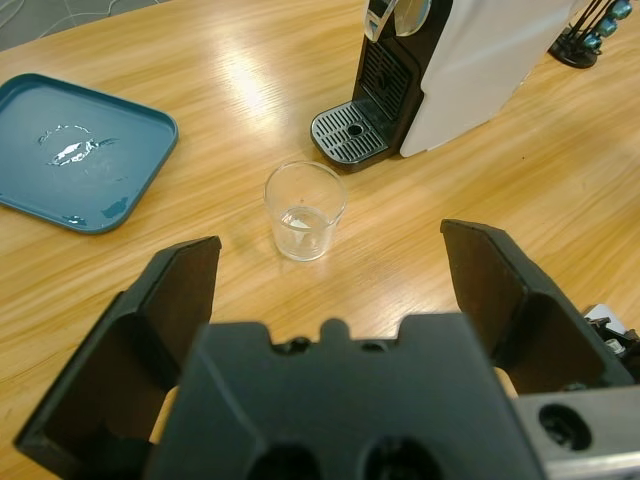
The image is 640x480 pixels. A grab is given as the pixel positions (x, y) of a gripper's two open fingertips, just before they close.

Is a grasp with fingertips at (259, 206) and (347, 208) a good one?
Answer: Yes

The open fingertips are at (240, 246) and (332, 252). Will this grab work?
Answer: No

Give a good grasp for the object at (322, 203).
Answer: [[256, 201], [350, 211]]

